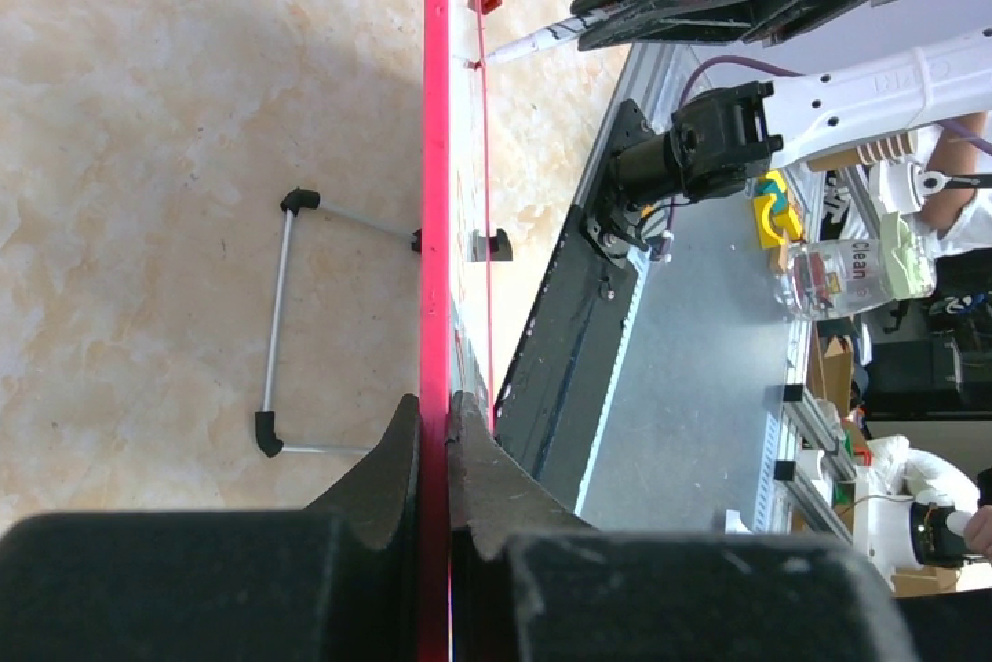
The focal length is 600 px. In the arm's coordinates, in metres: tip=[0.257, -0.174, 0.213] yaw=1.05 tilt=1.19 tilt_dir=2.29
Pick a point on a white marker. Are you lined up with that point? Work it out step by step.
White marker: at (568, 28)
Going straight down, the gripper lands at: (188, 429)
Gap right in the image ~ 0.113 m
Gap up in the image ~ 0.191 m
Image right, in the arm's axes = (cos(yaw), sin(yaw)) = (cos(1.05), sin(1.05)) = (0.498, 0.867)
Image up, in the arm's axes = (-sin(yaw), cos(yaw)) = (-0.867, 0.498)
Move = gap right * image right + gap up * image up = 0.113 * (0.498, 0.867) + 0.191 * (-0.867, 0.498) = (-0.109, 0.193) m
Goal = tip + move = (0.257, -0.174) + (-0.109, 0.193) = (0.148, 0.019) m
Length of the move = sqrt((-0.109)**2 + 0.193**2) = 0.222 m
Lined up (within 0.02 m)? 0.222 >= 0.02, so no
